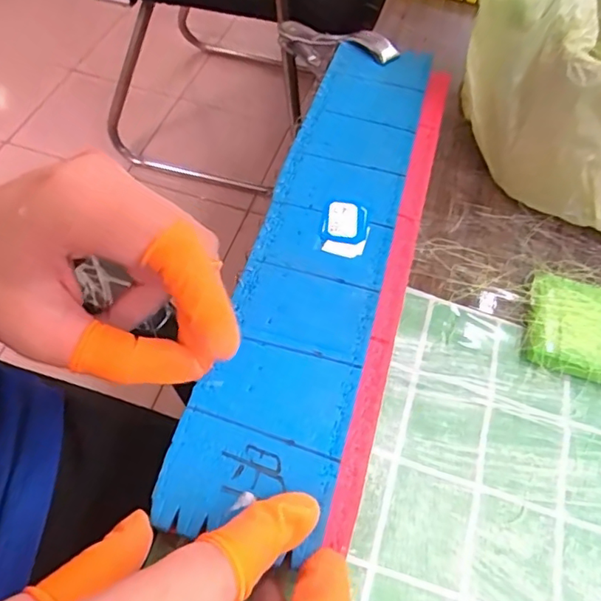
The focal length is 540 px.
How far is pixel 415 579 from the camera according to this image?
0.223 m

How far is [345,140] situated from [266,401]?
0.182 metres

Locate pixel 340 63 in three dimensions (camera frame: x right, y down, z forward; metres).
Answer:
(0.029, -0.171, 0.389)

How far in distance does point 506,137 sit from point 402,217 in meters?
0.086

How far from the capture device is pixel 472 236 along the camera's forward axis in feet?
1.107

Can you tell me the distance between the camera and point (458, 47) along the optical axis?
48.4 centimetres

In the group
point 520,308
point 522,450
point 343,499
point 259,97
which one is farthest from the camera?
point 259,97

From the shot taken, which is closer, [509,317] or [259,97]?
[509,317]

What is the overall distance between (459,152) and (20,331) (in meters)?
0.302

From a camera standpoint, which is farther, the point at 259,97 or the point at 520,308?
the point at 259,97

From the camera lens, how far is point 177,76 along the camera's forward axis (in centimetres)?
183.9

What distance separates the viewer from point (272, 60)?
1595 mm

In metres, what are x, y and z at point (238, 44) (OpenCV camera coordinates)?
(-0.189, -0.777, 1.628)

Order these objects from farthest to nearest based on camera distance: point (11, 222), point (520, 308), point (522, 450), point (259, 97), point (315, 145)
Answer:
1. point (259, 97)
2. point (315, 145)
3. point (520, 308)
4. point (522, 450)
5. point (11, 222)

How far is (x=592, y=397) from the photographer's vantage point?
279mm

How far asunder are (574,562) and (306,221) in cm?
20.6

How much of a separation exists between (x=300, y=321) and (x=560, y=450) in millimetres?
141

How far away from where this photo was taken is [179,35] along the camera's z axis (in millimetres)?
1731

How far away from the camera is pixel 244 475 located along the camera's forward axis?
22.0 centimetres

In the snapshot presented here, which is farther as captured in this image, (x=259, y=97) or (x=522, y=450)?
(x=259, y=97)

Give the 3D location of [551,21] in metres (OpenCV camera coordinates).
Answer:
(0.140, -0.156, 0.299)

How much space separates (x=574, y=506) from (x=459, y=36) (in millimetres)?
405

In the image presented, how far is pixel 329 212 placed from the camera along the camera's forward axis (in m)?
0.302
